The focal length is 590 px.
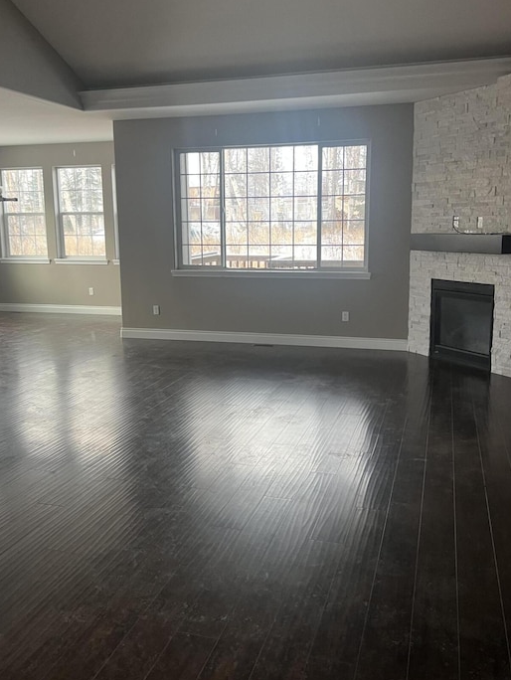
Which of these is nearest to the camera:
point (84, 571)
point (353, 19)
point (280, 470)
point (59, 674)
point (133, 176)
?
point (59, 674)

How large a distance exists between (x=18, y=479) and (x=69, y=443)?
60 cm

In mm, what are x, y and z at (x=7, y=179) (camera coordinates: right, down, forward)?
(-4309, -2791, 10150)

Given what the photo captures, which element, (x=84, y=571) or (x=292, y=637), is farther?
(x=84, y=571)

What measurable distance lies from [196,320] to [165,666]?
5.89 m

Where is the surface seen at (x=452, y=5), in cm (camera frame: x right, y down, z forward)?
(170, -289, 504)

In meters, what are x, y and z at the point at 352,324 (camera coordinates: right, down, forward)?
(1.18, -0.19, 7.20)

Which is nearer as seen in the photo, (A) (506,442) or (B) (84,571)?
(B) (84,571)

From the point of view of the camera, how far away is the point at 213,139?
7.30 metres

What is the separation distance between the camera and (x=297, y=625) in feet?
7.49

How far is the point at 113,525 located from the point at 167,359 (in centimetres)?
381

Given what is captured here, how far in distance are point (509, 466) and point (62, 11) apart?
5.56 m

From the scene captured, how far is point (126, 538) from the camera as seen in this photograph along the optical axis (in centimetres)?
294

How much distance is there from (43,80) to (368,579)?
576 centimetres

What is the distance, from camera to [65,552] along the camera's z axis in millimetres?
2822

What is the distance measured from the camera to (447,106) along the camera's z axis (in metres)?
6.09

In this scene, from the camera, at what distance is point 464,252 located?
5924mm

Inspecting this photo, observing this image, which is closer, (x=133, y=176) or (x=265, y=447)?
(x=265, y=447)

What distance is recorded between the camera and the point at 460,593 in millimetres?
2471

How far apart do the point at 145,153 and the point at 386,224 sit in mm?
3187

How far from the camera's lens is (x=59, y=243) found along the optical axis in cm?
1000

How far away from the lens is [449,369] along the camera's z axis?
20.0 ft

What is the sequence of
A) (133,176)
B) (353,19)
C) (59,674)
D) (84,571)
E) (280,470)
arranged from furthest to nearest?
(133,176)
(353,19)
(280,470)
(84,571)
(59,674)
